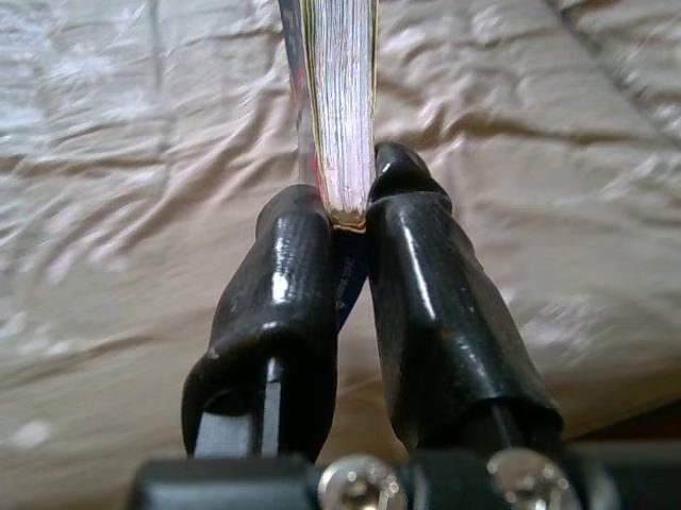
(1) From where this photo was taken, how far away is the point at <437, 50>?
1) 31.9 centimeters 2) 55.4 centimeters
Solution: 2
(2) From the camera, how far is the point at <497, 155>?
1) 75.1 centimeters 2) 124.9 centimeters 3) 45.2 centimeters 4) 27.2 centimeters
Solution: 3
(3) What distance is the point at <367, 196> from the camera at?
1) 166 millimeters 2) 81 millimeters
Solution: 2
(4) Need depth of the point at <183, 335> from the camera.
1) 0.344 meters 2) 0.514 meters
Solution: 1
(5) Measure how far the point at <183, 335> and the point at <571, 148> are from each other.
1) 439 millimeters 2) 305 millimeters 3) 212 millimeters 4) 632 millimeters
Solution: 1
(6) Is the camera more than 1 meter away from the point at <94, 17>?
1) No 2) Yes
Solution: 1
